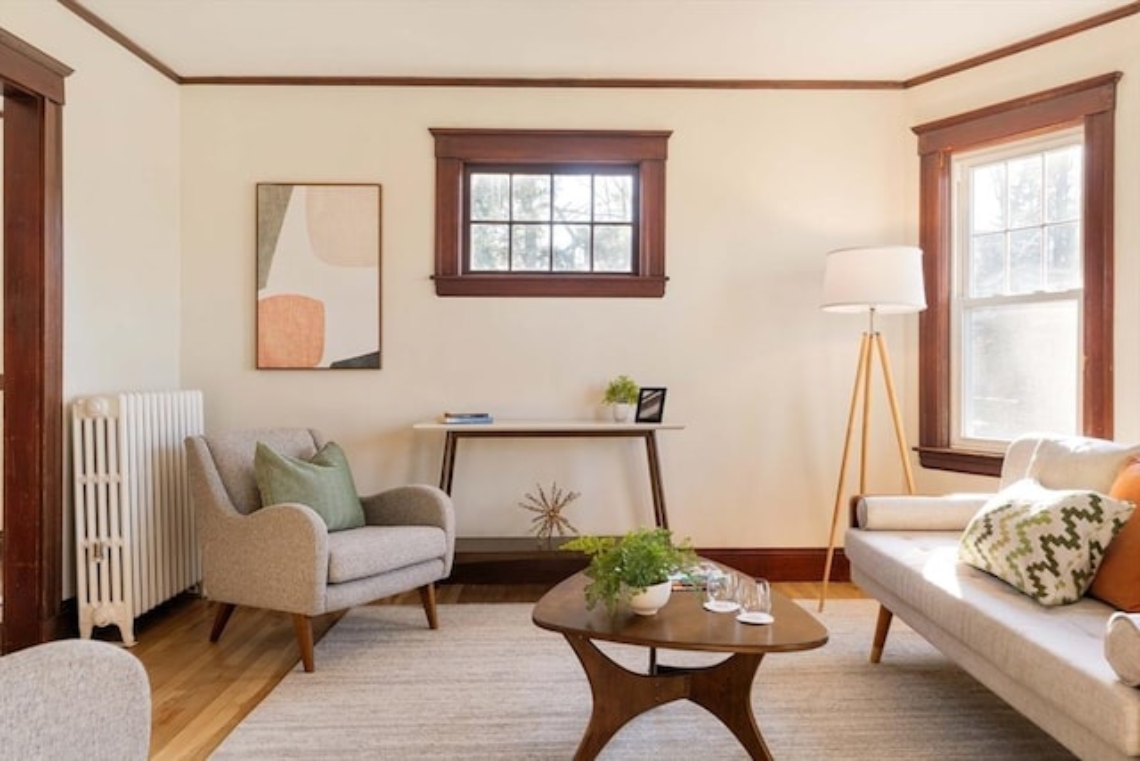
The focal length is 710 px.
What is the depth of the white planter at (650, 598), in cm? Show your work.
Edge pixels: (628, 604), (672, 589)
Physical size ≈ 12.4 cm
Size in the image = √((672 − 628)² + (604 − 589)²) = 46 px
Distance = focal length × physical size ÷ size in the image = 710 × 12.4 ÷ 46 = 191.4 cm
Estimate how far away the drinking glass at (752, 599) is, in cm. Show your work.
Edge pixels: (754, 579), (754, 625)
Physical size ≈ 12.8 cm
Size in the image = 625 − 579 = 46 px
Distance = focal length × physical size ÷ size in the image = 710 × 12.8 ÷ 46 = 197.6 cm
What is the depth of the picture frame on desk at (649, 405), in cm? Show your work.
Edge pixels: (650, 387), (650, 423)
Physical size ≈ 18.0 cm
Size in the image = 423 − 387 = 36 px
Distance = focal length × physical size ÷ size in the image = 710 × 18.0 ÷ 36 = 355.0 cm
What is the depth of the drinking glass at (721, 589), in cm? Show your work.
Edge pixels: (720, 569), (720, 613)
Physical size ≈ 12.6 cm
Size in the image = 613 − 569 = 44 px
Distance = focal length × physical size ÷ size in the image = 710 × 12.6 ÷ 44 = 203.3 cm
